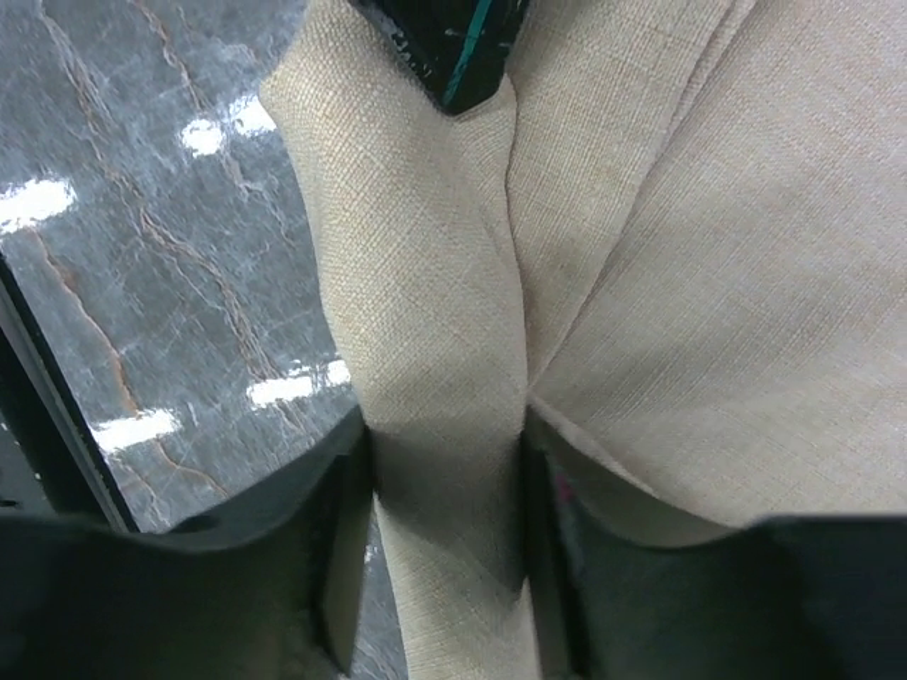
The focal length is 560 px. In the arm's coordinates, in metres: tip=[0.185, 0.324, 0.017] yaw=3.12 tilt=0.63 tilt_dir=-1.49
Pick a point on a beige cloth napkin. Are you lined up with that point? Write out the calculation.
Beige cloth napkin: pixel (649, 247)
Spot straight below the gripper: (443, 418)
Error right in the image ≈ 0.051 m
Error up in the image ≈ 0.045 m
Image right, in the arm's axes = (cos(yaw), sin(yaw)) = (cos(3.12), sin(3.12)) = (-1.000, 0.022)
Image up, in the arm's axes = (-sin(yaw), cos(yaw)) = (-0.022, -1.000)
Move = error right · image right + error up · image up = 0.051 · (-1.000, 0.022) + 0.045 · (-0.022, -1.000) = (-0.052, -0.044) m
New position = tip + move = (0.185, 0.324) + (-0.052, -0.044) = (0.133, 0.280) m
Length of the move = √((-0.052)² + (-0.044)²) = 0.068 m
Lined up (within 0.02 m)? 0.068 ≥ 0.02, so no
